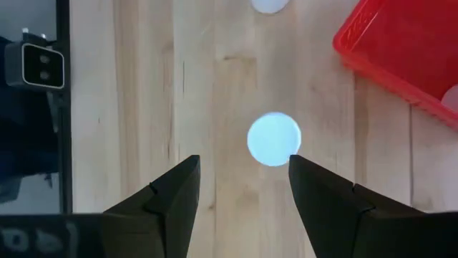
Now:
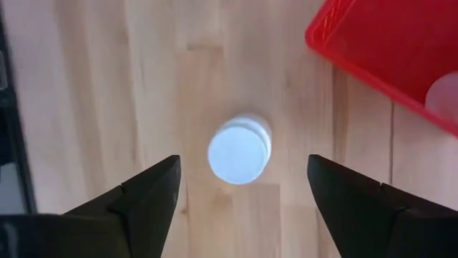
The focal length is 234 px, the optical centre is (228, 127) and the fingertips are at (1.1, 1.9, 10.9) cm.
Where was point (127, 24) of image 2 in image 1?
[173, 36]
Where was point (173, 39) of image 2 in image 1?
[212, 51]
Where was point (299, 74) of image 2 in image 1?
[324, 81]
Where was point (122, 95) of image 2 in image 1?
[163, 98]
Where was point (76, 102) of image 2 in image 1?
[121, 104]
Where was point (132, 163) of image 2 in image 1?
[166, 163]
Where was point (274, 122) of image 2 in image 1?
[300, 126]
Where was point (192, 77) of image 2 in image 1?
[227, 84]
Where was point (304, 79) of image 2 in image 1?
[328, 86]
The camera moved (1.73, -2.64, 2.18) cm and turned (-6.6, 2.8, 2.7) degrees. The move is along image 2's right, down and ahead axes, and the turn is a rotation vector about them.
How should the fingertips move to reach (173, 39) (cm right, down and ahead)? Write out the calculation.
Same point in image 1: (212, 51)
Lens distortion: small
Corrected for the turn = (212, 51) rotated by (6.6, -2.8, -2.7) degrees = (195, 21)
Parallax in x = 195 − 173 = 22 px
Pixels from centre = 195 − 228 = -33 px
Depth = (focal length × move right − pixels from centre × move ahead) / parallax = (234 × 1.73 − (-33) × 2.18) / 22 = (404.82 − (-71.94)) / 22 = 476.76 / 22 = 21.7 cm
Right of the camera = (x − centre x) × depth / focal length = (173 − 228) × 21.7 / 234 = -5.1 cm
Down from the camera = (y − centre y) × depth / focal length = (39 − 127) × 21.7 / 234 = -8.2 cm
Offset = (right, down, depth) − fingertips = (-5.1, -8.2, 21.7) − (1.1, 1.9, 10.9) = (-6.2, -10.1, 10.8) cm
Would the fingertips close on that exact spot? no
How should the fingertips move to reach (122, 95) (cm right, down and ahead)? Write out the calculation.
Same point in image 1: (163, 98)
Lens distortion: small
Corrected for the turn = (163, 98) rotated by (6.6, -2.8, -2.7) degrees = (147, 73)
Parallax in x = 147 − 122 = 25 px
Pixels from centre = 147 − 228 = -81 px
Depth = (focal length × move right − pixels from centre × move ahead) / parallax = (234 × 1.73 − (-81) × 2.18) / 25 = (404.82 − (-176.58)) / 25 = 581.4 / 25 = 23.3 cm
Right of the camera = (x − centre x) × depth / focal length = (122 − 228) × 23.3 / 234 = -10.6 cm
Down from the camera = (y − centre y) × depth / focal length = (95 − 127) × 23.3 / 234 = -3.2 cm
Offset = (right, down, depth) − fingertips = (-10.6, -3.2, 23.3) − (1.1, 1.9, 10.9) = (-11.7, -5.1, 12.4) cm
Would the fingertips close on that exact spot? no
